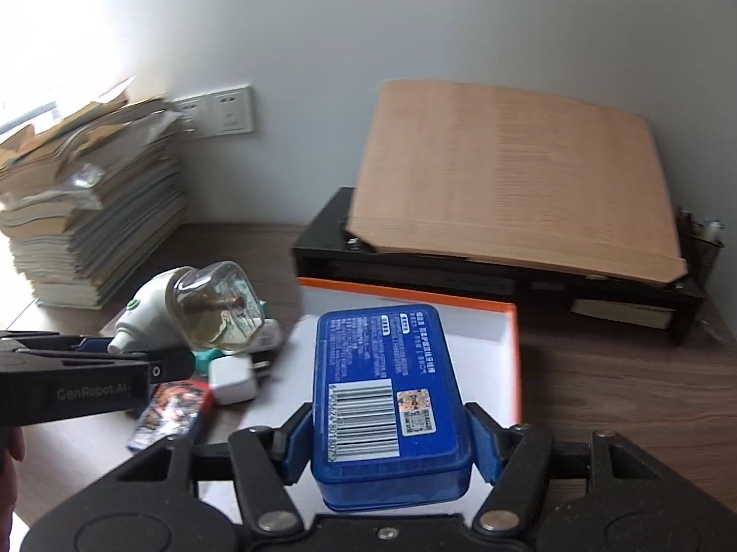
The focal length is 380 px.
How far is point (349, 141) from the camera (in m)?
0.521
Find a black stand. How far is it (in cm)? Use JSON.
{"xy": [615, 289], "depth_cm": 34.6}
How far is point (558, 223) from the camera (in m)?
0.368
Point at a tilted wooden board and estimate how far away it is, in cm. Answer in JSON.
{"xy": [513, 178], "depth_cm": 38.9}
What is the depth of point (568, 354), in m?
0.376
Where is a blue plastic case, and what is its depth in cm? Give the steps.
Location: (384, 391)
Opposite edges: (314, 414), (460, 400)
Apparent size = sqrt((460 - 314)**2 + (414 - 400)**2) = 147 px
Physical size ~ 5.0 cm
Distance = focal length * physical size / apparent size = 380 * 5.0 / 147 = 12.9 cm
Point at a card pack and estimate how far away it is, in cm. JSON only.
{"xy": [175, 411], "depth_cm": 29.4}
